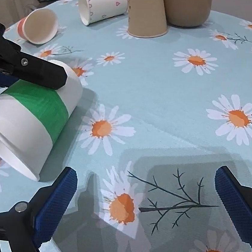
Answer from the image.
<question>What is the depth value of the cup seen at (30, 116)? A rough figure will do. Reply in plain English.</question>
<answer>Around 5 inches.</answer>
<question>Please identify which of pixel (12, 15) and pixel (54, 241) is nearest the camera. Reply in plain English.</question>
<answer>The nearer one is pixel (54, 241).</answer>
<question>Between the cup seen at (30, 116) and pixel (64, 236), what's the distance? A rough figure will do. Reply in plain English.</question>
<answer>Somewhere around 4 inches.</answer>
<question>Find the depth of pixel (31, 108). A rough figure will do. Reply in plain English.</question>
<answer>Looks like 5 inches.</answer>
